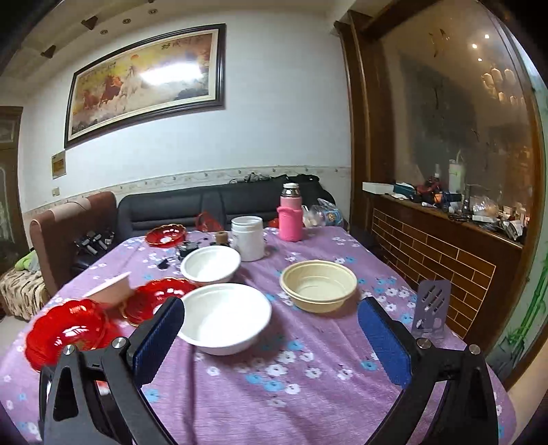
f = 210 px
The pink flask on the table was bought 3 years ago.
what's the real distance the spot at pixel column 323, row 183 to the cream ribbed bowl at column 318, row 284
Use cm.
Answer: 158cm
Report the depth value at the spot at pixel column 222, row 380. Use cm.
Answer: 23cm
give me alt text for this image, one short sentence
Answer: A robot gripper reaches toward a table with a purple floral cloth, set with white, cream and red bowls.
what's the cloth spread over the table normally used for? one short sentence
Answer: It covers a table to protect it and make it look nicer.
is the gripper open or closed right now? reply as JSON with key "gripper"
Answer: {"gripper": "open"}
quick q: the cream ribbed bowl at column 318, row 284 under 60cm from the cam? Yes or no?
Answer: Yes
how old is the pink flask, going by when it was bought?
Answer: 3 years
